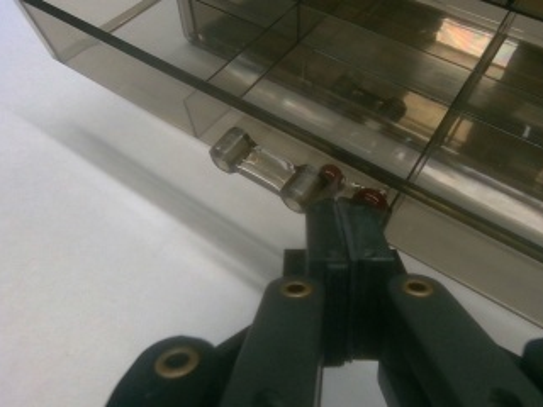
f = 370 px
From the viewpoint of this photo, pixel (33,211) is 156 millimeters away.
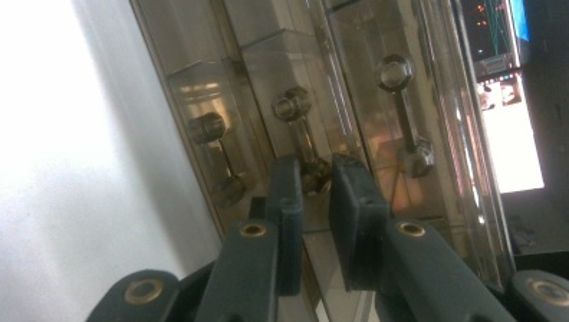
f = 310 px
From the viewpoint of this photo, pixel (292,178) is 86 millimeters away.
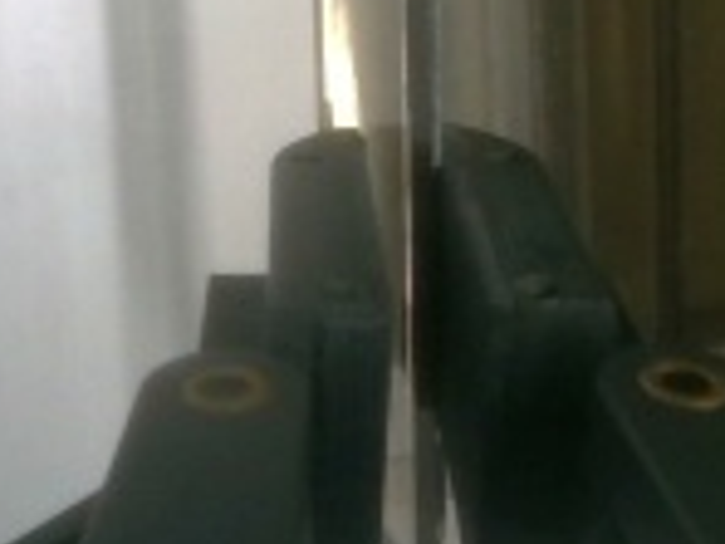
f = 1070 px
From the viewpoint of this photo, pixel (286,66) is 157 millimeters away.
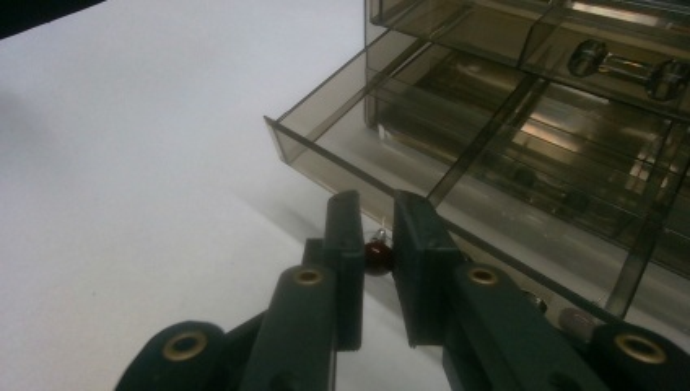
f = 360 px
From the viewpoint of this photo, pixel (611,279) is 167 millimeters away.
